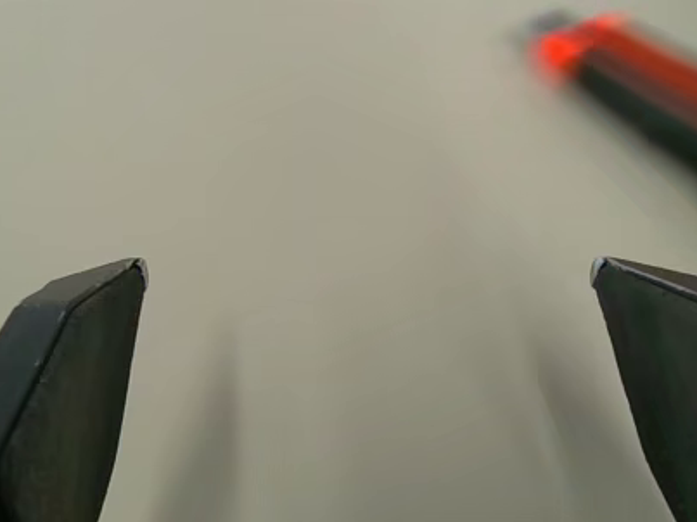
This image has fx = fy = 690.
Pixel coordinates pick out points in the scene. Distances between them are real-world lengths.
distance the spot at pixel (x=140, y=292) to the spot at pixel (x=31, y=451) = 44 millimeters.
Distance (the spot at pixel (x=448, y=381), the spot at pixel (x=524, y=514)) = 30 millimeters.
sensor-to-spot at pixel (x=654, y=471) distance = 88 millimeters.
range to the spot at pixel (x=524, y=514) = 125 millimeters.
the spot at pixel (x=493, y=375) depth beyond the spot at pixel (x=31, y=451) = 82 millimeters.
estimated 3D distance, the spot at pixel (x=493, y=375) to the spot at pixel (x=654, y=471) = 57 millimeters.
